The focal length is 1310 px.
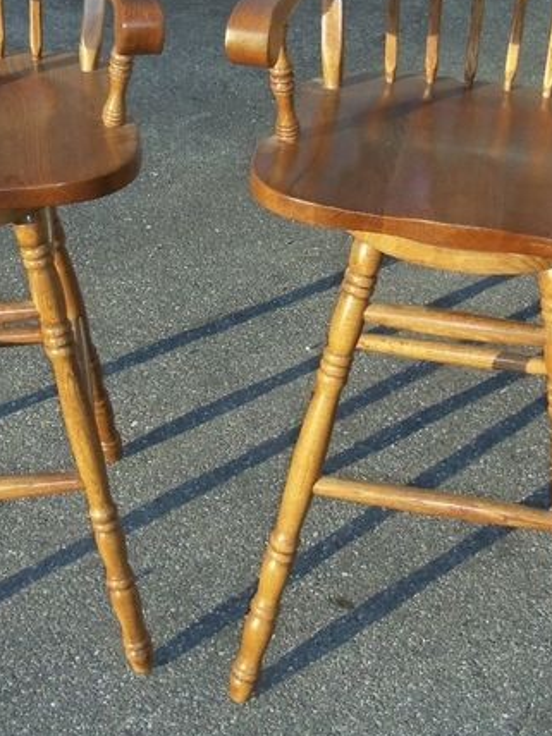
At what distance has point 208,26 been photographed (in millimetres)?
4114

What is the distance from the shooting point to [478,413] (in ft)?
8.46

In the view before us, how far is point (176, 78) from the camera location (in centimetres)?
378

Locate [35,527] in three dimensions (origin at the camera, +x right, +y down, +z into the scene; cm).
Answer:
(-41, 27, 224)

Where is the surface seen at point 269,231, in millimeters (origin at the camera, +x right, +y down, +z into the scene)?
(-16, -326, 3103)

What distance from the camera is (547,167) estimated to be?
1.84 meters

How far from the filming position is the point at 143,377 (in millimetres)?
2600

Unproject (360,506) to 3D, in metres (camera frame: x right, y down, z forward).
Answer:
(0.15, 0.24, 2.36)

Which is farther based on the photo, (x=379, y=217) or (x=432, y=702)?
(x=432, y=702)

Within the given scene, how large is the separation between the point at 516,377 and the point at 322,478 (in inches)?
36.0

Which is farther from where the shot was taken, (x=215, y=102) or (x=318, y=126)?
(x=215, y=102)

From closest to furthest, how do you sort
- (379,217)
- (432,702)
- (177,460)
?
(379,217), (432,702), (177,460)

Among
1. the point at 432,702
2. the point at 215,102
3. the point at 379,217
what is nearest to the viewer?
the point at 379,217

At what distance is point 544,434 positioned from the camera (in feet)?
8.29

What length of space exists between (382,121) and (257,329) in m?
0.88

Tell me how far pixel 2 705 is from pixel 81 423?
0.42 meters

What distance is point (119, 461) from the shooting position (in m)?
2.39

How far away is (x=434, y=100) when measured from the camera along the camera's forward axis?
81.1 inches

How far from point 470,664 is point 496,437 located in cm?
58

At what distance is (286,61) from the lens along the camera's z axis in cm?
174

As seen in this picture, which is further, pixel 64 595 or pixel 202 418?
pixel 202 418

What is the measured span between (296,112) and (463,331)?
420mm

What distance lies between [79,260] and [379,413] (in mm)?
812
